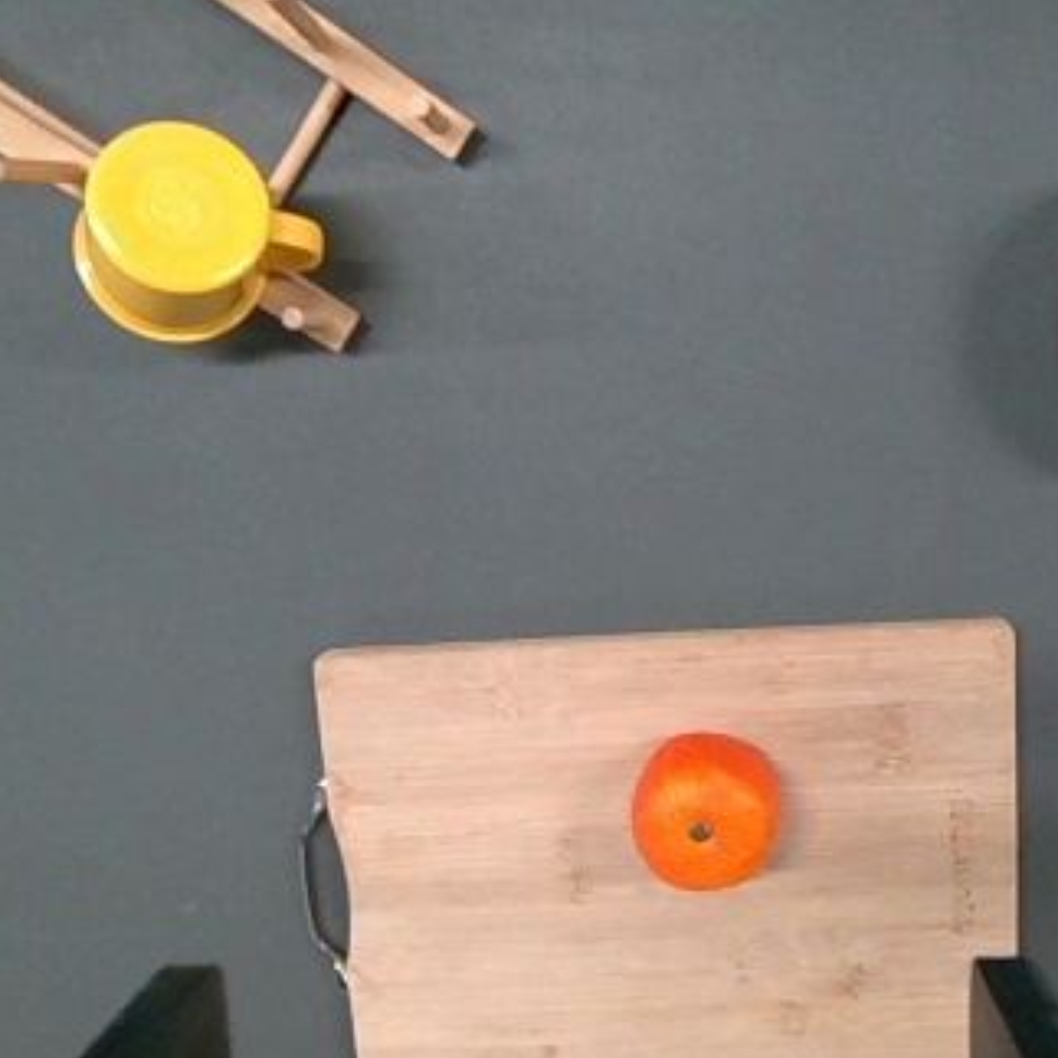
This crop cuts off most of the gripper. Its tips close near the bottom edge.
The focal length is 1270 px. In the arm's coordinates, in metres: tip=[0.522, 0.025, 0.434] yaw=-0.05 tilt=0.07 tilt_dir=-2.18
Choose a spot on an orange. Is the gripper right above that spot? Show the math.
Orange: at (709, 787)
Spot straight below the gripper: (696, 561)
Offset right in the picture: about 0.005 m
Offset up in the picture: about -0.091 m
Picture right, in the arm's axes = (cos(yaw), sin(yaw)) = (cos(-0.05), sin(-0.05)) = (0.999, -0.050)
Picture up, in the arm's axes = (-sin(yaw), cos(yaw)) = (0.050, 0.999)
Move = offset right * picture right + offset up * picture up = 0.005 * (0.999, -0.050) + (-0.091) * (0.050, 0.999) = (0.000, -0.091) m
Goal = tip + move = (0.522, 0.025) + (0.000, -0.091) = (0.522, -0.066) m
Distance to move = sqrt(0.000^2 + (-0.091)^2) = 0.091 m
Lined up (within 0.02 m)? 0.091 >= 0.02, so no
